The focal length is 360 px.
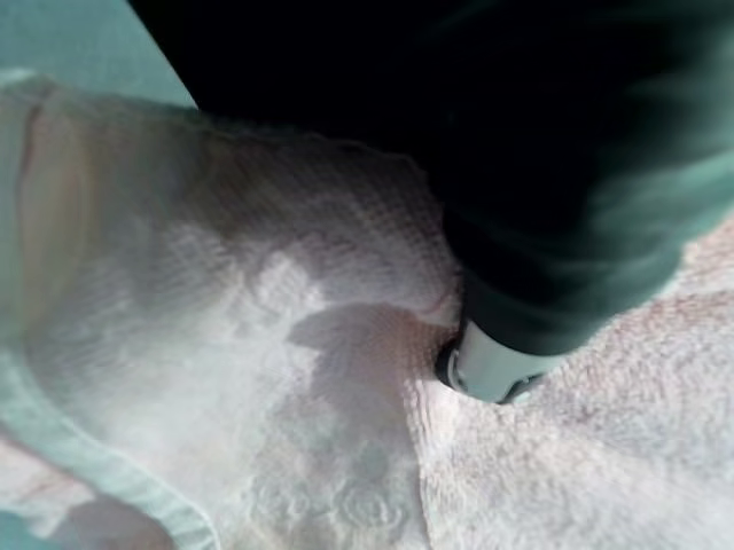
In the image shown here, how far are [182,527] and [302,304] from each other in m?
0.12

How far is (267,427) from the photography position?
146 mm

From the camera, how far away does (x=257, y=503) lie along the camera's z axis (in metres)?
0.15

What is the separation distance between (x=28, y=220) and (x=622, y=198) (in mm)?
178

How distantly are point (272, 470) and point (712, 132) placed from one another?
16.8cm

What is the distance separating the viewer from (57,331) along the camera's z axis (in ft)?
0.43

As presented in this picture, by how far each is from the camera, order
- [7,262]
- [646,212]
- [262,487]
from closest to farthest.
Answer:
[646,212], [7,262], [262,487]

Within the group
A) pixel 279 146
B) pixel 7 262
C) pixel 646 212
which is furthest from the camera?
pixel 7 262

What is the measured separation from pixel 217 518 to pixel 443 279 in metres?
0.14

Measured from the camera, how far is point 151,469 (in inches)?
5.92

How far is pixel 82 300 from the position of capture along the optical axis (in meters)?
0.13

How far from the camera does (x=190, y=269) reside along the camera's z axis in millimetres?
120

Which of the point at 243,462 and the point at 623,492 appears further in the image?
the point at 243,462

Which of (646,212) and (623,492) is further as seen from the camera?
(623,492)

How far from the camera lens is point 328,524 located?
0.15m

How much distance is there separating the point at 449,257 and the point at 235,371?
0.296 feet

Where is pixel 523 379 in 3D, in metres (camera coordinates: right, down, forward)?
(0.037, 0.021, 0.089)

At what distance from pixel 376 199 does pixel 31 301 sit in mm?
130

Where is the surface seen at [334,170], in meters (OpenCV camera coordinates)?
(-0.011, -0.035, 0.101)

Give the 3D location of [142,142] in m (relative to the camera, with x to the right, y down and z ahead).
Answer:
(-0.072, -0.047, 0.112)

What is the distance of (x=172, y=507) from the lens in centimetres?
15.3

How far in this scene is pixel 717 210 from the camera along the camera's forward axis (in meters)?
0.07

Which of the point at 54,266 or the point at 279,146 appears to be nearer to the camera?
the point at 279,146
